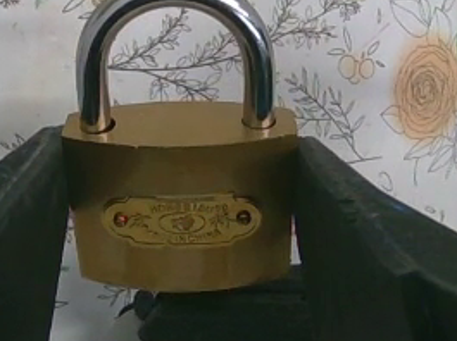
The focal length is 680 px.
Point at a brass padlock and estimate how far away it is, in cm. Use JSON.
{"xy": [178, 183], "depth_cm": 13.1}
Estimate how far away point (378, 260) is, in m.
0.084
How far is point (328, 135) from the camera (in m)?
0.262
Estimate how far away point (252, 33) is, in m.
0.124
